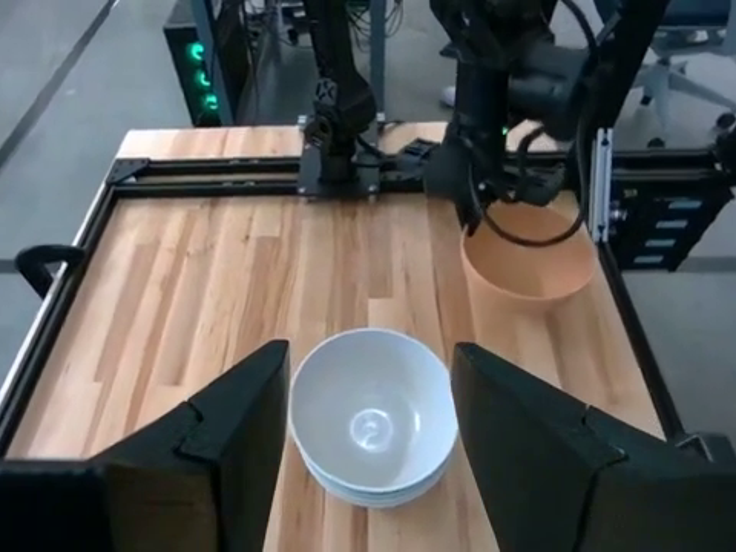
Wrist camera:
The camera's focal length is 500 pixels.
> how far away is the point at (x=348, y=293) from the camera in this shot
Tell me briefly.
About 67.1 centimetres.
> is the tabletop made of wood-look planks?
yes, the tabletop has a striped wood plank look.
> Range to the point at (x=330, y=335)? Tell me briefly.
It's roughly 62.9 centimetres from the lens.
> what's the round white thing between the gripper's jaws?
it's a white bowl, and it looks like there may be more than one stacked together.
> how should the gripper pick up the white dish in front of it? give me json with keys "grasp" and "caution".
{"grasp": "close the jaws gently on opposite sides of the rim, then lift straight up", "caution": "it may be a stack, so keep it level and don't squeeze too hard"}
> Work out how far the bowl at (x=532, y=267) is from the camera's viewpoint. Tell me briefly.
I'd estimate 67.9 centimetres.
